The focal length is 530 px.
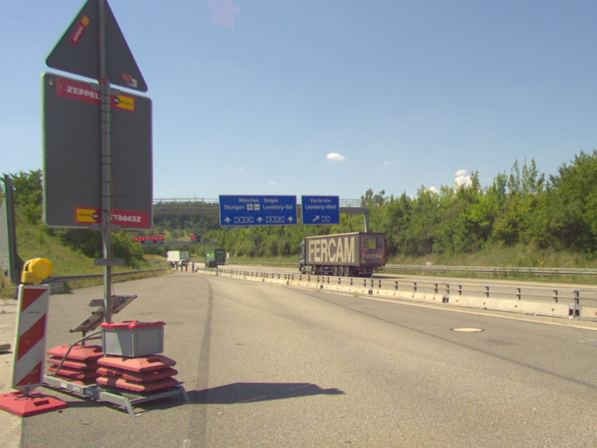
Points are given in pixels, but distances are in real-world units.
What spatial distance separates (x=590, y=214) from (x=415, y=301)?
24.3 m

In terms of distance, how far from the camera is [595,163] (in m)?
38.7

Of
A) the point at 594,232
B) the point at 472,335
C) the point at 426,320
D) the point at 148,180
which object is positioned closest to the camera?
the point at 148,180

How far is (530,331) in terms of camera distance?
1069 cm

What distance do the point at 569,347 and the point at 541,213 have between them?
40797 mm

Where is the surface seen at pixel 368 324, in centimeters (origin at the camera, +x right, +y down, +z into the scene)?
(169, 235, 1253)

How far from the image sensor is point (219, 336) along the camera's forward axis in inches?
426

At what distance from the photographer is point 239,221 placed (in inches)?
2479

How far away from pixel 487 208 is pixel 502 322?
144ft

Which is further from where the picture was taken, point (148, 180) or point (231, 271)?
point (231, 271)

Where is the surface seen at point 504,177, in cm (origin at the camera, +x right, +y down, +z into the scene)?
(2125, -474, 5311)

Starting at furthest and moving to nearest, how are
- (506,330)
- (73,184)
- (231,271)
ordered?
(231,271) > (506,330) > (73,184)

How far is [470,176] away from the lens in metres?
59.3

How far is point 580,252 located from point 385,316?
30822 mm

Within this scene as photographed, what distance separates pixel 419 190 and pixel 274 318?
56450 mm

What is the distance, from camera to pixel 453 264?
52.0m

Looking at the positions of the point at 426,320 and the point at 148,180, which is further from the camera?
the point at 426,320

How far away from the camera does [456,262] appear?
51852 mm

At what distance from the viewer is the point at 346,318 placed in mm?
14158

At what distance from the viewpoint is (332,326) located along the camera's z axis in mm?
12230

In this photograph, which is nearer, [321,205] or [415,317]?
[415,317]

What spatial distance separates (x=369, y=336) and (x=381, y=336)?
0.25 m

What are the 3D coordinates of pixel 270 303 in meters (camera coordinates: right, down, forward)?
(-0.98, 2.85, 19.72)
